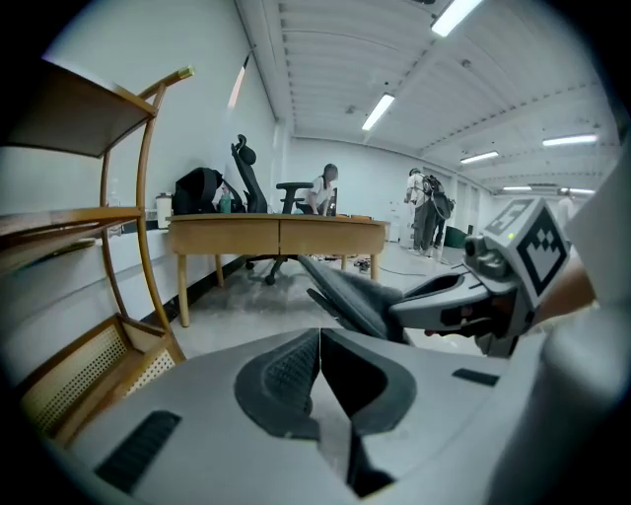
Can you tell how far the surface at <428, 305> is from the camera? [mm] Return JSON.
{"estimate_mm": 117}
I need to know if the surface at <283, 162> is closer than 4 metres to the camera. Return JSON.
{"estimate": true}
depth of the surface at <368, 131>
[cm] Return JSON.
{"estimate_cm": 307.2}
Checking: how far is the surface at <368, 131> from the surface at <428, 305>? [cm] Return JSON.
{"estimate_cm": 450.0}
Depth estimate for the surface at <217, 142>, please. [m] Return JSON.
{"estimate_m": 1.013}
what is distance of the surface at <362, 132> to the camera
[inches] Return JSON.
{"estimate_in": 127.8}
